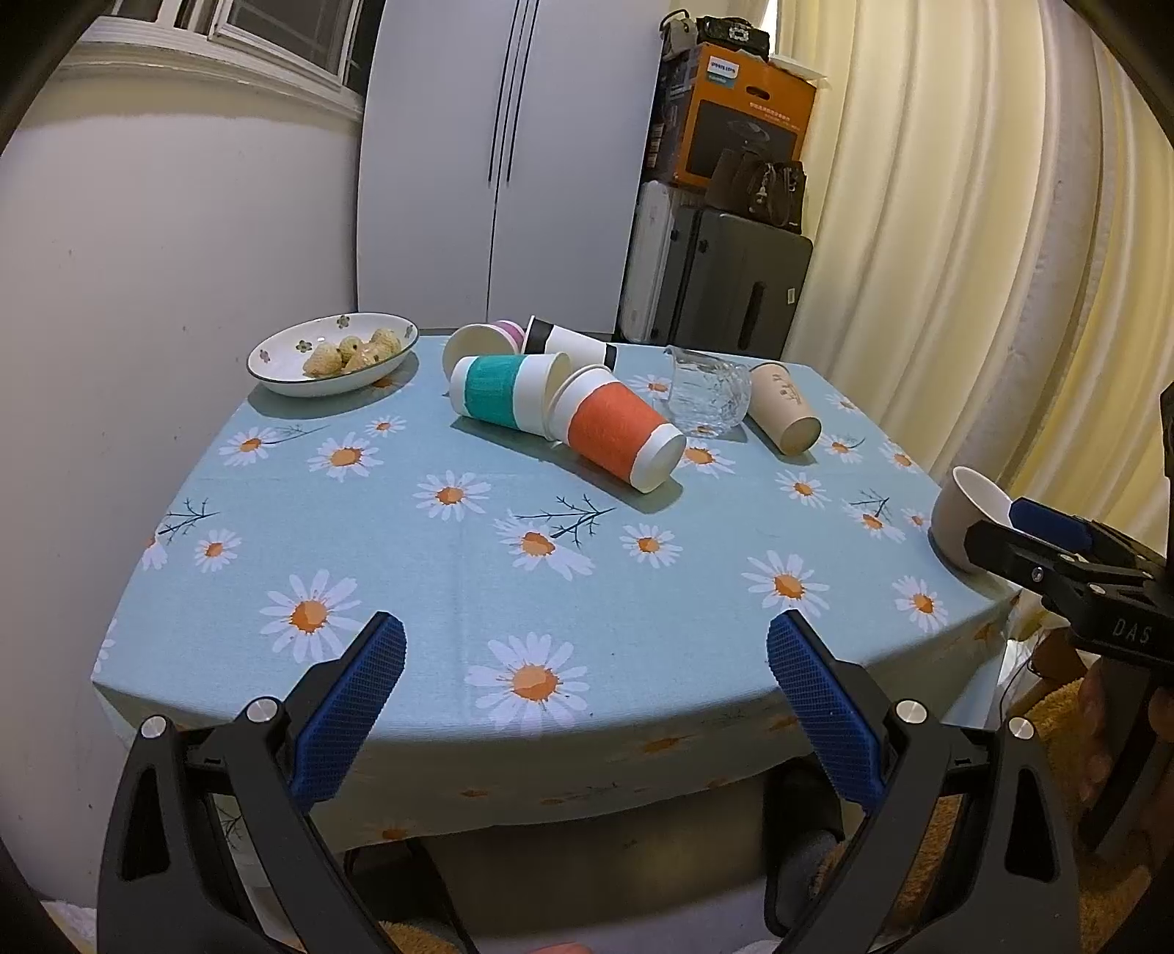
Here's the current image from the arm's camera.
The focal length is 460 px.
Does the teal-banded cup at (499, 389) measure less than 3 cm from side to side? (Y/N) N
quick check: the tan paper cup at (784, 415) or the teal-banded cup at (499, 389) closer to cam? The teal-banded cup, I think.
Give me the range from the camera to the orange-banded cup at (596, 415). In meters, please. Around 0.331 m.
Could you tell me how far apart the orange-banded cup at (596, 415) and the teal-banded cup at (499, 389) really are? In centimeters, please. My estimate is 8.5 cm.
